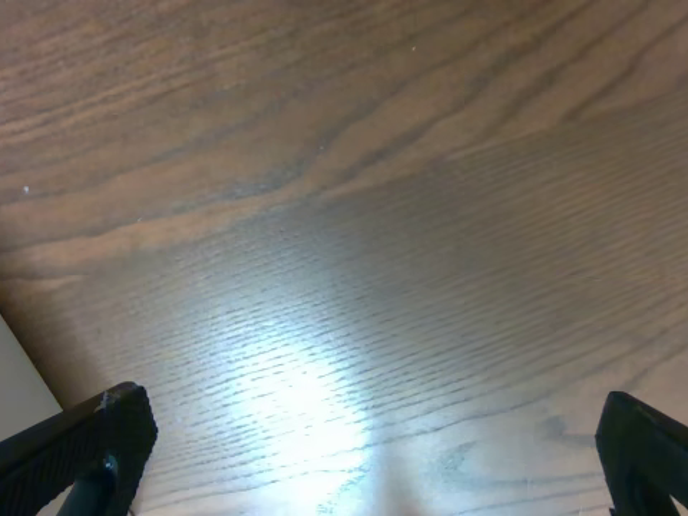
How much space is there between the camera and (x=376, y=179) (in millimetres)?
256

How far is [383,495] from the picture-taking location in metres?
0.313

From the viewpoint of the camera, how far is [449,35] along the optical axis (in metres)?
0.235

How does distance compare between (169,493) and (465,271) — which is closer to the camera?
(465,271)

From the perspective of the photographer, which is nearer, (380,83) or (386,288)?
(380,83)

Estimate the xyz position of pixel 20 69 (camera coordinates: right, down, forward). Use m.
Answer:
(-0.162, -0.095, 0.241)

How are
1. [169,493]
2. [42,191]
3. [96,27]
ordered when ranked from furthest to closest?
[169,493] → [42,191] → [96,27]

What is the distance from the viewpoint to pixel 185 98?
0.244 metres

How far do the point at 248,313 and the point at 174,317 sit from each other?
43 mm

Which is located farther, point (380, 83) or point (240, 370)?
point (240, 370)

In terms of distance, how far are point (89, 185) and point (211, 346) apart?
0.111m

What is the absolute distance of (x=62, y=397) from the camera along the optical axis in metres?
0.291

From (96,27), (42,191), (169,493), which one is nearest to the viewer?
(96,27)

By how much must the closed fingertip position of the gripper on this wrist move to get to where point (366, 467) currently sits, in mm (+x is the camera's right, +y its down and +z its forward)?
(10, 104, 211)

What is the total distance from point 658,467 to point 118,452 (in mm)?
94

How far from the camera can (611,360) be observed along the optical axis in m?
0.286

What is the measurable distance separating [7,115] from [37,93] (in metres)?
0.020

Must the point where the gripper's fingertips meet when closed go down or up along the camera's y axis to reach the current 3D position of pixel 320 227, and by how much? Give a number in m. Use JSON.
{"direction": "up", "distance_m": 0.052}

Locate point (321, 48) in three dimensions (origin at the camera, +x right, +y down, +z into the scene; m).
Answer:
(-0.011, -0.107, 0.237)

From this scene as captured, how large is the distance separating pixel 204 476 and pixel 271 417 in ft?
0.206

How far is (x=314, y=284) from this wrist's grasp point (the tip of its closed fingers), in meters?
0.179

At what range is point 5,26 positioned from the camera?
235mm

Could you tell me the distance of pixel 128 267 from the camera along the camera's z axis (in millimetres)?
269

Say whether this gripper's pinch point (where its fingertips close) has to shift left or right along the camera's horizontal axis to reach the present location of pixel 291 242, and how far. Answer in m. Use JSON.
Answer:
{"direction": "left", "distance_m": 0.034}

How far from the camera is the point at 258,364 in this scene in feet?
0.937

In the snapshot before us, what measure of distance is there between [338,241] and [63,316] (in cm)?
16.5

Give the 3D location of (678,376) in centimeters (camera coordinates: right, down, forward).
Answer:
(21.8, 7.7, 29.0)
